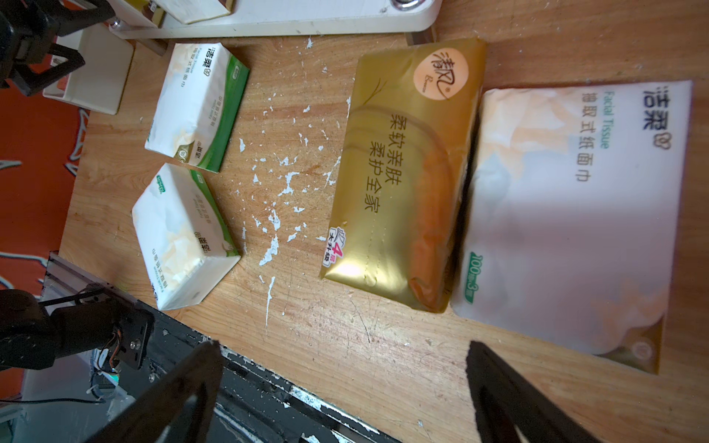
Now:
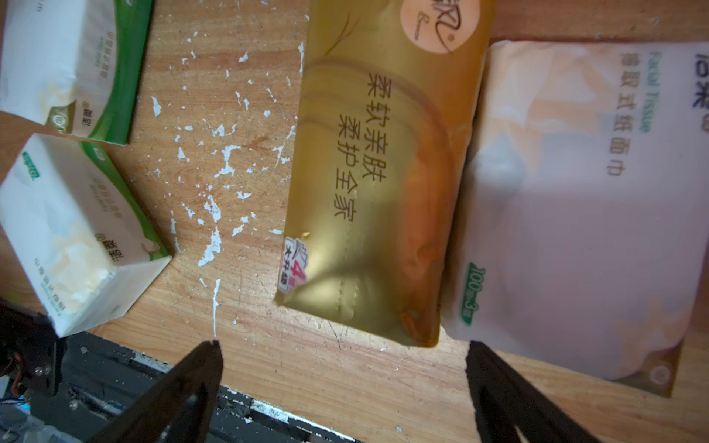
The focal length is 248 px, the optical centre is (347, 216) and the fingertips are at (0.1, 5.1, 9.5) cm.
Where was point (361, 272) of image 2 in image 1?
[382, 249]
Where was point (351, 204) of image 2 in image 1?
[376, 200]
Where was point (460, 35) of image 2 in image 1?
[454, 88]
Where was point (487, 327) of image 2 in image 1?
[486, 307]
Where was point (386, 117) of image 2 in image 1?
[402, 142]
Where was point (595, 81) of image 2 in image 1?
[561, 113]
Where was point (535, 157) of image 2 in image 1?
[518, 169]
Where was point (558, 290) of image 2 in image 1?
[543, 274]
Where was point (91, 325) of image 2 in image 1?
[178, 305]
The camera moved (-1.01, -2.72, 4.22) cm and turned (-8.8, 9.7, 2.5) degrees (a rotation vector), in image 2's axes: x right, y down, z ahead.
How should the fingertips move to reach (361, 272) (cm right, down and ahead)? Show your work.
Same point in image 1: (382, 249)
Lens distortion: small
Without the rotation = (382, 249) rotated by (8.8, -9.7, -2.5) degrees = (340, 210)
Parallax in y = 210 - 272 = -62 px
Pixels from centre = 210 - 216 = -6 px
Depth = (focal length * move down - pixels from centre * move ahead) / parallax = (248 * (-2.72) - (-6) * 4.22) / (-62) = (-674.56 - (-25.32)) / (-62) = -649.24 / (-62) = 10.5 cm
Right of the camera ≈ 0.6 cm
Down from the camera ≈ 2.2 cm
Offset = (right, down, depth) - fingertips = (0.6, 2.2, 10.5) - (0.1, 5.1, 9.5) = (0.5, -2.9, 1.0) cm
Between the fingers? no
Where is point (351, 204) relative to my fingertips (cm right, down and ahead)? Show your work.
Same point in image 1: (376, 200)
Lens distortion: small
Without the rotation = (376, 200) rotated by (8.8, -9.7, -2.5) degrees = (332, 161)
Parallax in y = 161 - 204 = -43 px
Pixels from centre = 161 - 216 = -55 px
Depth = (focal length * move down - pixels from centre * move ahead) / parallax = (248 * (-2.72) - (-55) * 4.22) / (-43) = (-674.56 - (-232.1)) / (-43) = -442.46 / (-43) = 10.3 cm
Right of the camera = (x - centre x) * depth / focal length = (351 - 347) * 10.3 / 248 = 0.2 cm
Down from the camera = (y - centre y) * depth / focal length = (204 - 216) * 10.3 / 248 = -0.5 cm
Offset = (right, down, depth) - fingertips = (0.2, -0.5, 10.3) - (0.1, 5.1, 9.5) = (0.1, -5.6, 0.8) cm
Between the fingers? no
